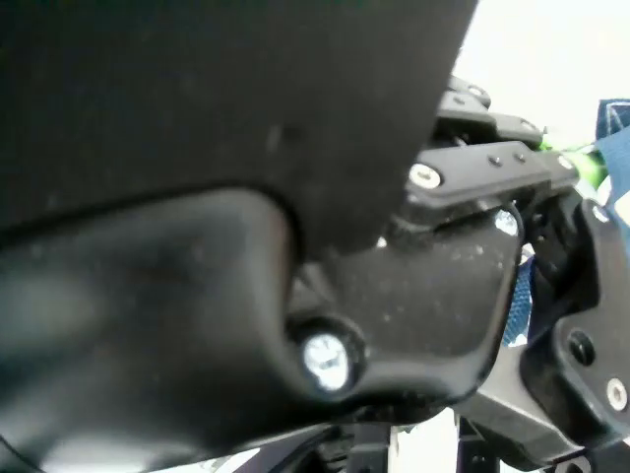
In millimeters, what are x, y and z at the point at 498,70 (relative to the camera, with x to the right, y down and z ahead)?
(175, -166, 280)

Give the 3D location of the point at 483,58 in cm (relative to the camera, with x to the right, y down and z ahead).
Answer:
(16.1, -17.7, 28.2)

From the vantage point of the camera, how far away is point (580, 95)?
0.258 meters

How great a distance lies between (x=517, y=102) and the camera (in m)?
0.283

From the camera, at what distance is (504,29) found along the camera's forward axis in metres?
0.267

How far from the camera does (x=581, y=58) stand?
0.812ft

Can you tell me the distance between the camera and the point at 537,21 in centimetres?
25.3

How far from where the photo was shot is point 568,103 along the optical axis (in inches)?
10.45

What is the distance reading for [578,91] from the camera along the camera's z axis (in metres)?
0.258

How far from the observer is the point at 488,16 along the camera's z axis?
269 mm

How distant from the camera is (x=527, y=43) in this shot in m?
0.264

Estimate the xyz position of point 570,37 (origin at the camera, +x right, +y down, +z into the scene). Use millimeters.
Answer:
(256, -206, 245)
